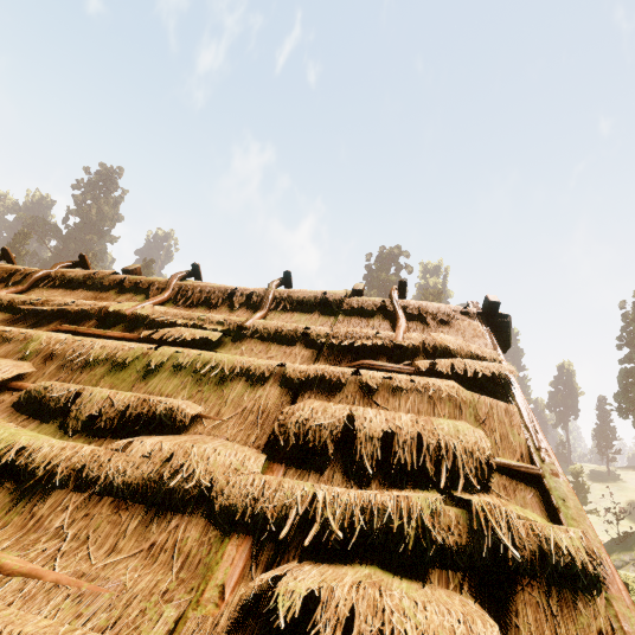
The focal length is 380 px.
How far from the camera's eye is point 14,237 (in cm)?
5591

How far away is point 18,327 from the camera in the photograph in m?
5.12

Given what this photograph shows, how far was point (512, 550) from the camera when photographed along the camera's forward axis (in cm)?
190

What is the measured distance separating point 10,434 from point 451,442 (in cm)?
325

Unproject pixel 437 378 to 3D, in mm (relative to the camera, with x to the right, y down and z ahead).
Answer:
(1290, 662, 3967)

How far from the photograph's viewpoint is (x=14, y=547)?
83.8 inches

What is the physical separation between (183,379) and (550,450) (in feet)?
11.0

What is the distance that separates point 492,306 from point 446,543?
427 centimetres

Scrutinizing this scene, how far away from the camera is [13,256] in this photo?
26.1ft

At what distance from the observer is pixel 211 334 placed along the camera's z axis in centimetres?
448

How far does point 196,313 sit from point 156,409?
7.42 ft

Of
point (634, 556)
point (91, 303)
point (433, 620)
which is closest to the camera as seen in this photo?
point (433, 620)

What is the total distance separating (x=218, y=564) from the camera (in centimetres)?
203

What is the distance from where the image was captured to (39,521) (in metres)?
2.32

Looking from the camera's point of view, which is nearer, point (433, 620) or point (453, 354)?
point (433, 620)

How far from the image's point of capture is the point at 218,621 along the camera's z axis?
174 centimetres

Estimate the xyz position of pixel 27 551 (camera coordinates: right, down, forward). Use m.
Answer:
(-1.61, 1.31, 2.11)

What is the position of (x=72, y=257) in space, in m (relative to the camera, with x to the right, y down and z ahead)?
(-44.46, -10.61, 71.76)

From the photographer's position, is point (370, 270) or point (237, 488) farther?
point (370, 270)

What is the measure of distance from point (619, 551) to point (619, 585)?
40.3 metres

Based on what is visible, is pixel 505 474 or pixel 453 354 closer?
pixel 505 474

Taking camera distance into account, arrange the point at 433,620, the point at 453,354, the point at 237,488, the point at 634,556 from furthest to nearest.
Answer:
the point at 634,556
the point at 453,354
the point at 237,488
the point at 433,620

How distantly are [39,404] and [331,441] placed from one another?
268 centimetres
